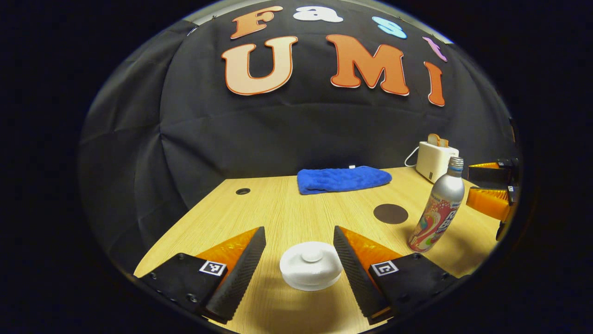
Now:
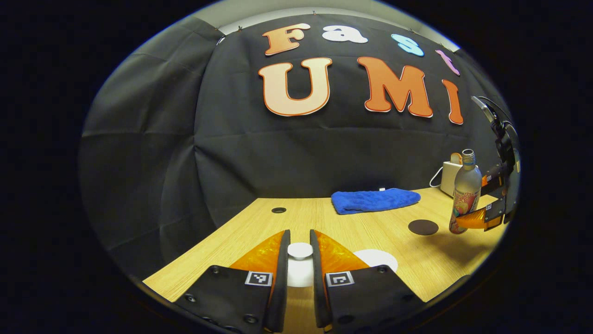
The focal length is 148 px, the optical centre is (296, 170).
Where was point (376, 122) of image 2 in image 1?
[344, 98]
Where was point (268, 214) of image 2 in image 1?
[232, 196]
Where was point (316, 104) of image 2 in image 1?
[277, 81]
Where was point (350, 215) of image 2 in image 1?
[313, 195]
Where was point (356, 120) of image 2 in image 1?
[320, 96]
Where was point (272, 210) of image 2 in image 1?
[237, 192]
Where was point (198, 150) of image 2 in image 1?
[164, 138]
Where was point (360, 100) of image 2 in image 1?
[326, 76]
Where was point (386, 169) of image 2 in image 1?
[355, 147]
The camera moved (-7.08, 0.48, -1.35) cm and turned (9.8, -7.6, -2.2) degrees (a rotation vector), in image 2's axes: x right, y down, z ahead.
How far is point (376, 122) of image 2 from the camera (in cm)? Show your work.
Match in image 1: (344, 98)
Lens distortion: too large to triangulate
Depth by eye: about 51.4 cm
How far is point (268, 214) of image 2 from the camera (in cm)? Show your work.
Match in image 1: (232, 196)
Lens distortion: too large to triangulate
Depth by eye: about 52.5 cm
